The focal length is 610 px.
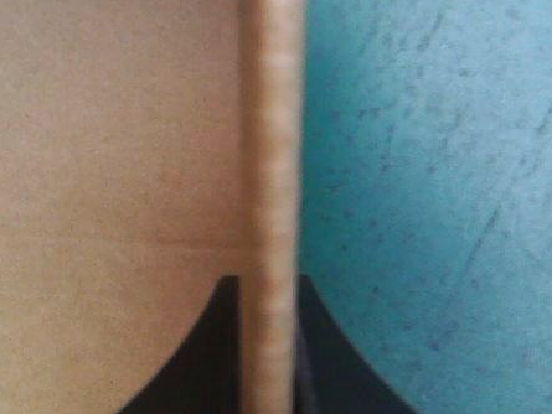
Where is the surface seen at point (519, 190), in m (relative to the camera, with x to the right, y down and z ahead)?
(0.081, -0.006, 0.208)

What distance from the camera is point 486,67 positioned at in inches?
8.20

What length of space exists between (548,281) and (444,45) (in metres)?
0.086

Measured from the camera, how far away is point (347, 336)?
0.222m

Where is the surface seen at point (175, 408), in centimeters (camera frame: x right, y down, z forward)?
(-1.2, 2.4, 7.6)

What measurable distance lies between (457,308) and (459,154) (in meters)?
0.052

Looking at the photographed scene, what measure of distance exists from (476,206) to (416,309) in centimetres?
4.1

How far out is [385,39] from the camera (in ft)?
0.702

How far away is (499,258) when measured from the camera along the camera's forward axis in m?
0.211

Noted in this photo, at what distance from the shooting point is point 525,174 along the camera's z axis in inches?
8.17

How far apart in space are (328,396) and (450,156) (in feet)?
0.483

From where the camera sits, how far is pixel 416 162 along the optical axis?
21.4cm

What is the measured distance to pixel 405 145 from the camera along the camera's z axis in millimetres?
214

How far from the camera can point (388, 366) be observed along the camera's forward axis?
0.723 ft

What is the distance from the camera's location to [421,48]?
0.212 meters

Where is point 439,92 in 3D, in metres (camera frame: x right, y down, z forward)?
(0.056, -0.040, 0.211)

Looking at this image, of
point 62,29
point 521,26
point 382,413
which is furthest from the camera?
point 521,26

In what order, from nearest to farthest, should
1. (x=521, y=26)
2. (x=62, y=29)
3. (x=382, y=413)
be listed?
(x=382, y=413) → (x=62, y=29) → (x=521, y=26)

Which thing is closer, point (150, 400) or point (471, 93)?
point (150, 400)

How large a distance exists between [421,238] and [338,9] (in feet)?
0.284

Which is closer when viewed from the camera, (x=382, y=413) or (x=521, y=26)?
(x=382, y=413)

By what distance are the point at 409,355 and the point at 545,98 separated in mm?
98

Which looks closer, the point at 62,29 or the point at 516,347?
the point at 62,29
